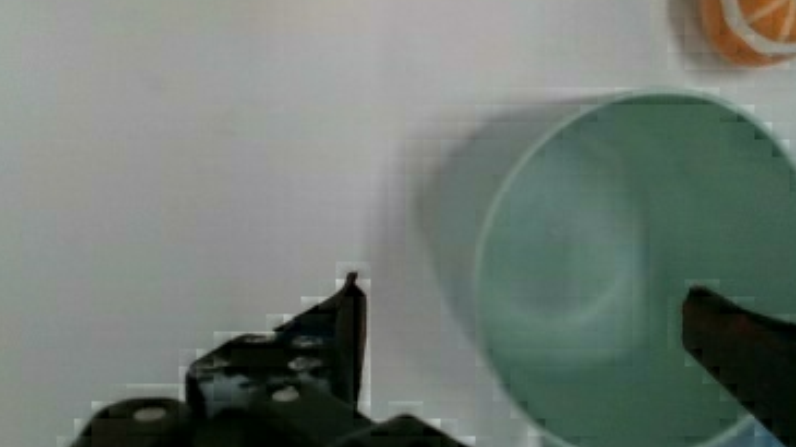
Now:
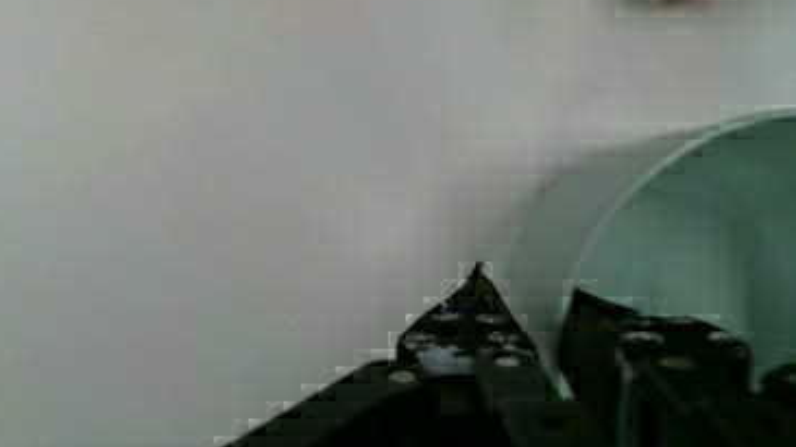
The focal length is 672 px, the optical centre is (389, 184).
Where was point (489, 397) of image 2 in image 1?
on the gripper
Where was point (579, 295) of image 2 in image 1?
on the gripper
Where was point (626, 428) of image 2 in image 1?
on the gripper
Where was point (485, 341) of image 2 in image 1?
on the gripper
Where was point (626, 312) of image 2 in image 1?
on the gripper
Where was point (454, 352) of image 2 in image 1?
on the gripper
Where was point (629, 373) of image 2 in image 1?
on the gripper
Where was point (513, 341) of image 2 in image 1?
on the gripper
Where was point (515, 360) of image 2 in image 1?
on the gripper
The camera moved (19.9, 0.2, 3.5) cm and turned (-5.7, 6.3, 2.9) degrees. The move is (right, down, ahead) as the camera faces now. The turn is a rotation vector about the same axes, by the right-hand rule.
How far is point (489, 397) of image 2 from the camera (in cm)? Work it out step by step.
Same point in image 1: it moves with the camera, so can't triangulate
Depth by eye ≈ 9.8 cm
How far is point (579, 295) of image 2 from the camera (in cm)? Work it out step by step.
Same point in image 1: it moves with the camera, so can't triangulate
Depth by eye ≈ 15.6 cm
